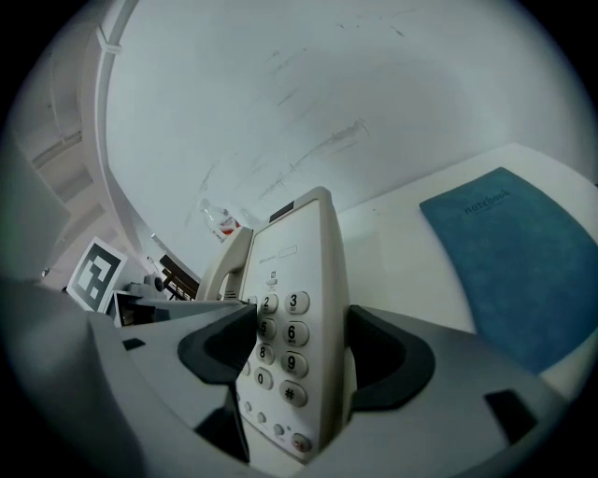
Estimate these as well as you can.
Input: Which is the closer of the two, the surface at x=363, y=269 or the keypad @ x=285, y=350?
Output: The keypad @ x=285, y=350.
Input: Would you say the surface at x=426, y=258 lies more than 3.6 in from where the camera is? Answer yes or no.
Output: Yes.
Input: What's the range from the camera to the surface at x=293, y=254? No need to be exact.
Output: 4 in.
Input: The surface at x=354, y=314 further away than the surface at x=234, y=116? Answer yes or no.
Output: No.
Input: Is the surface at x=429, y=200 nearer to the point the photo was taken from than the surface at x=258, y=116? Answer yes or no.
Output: Yes.
